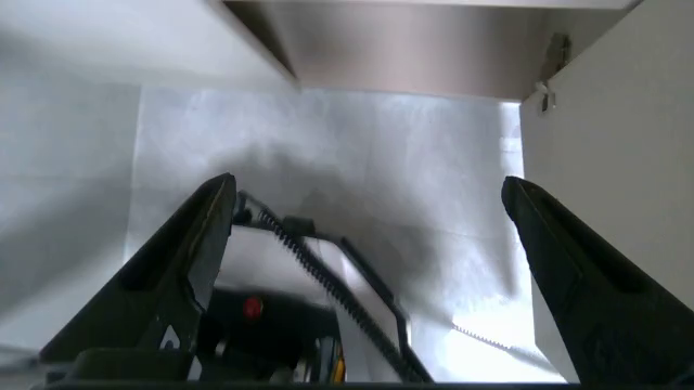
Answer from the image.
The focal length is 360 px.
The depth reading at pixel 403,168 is 72 cm.
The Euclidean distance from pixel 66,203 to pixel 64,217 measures 3 cm.
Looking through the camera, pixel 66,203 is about 69 cm away.
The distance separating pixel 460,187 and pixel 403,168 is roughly 12 cm.
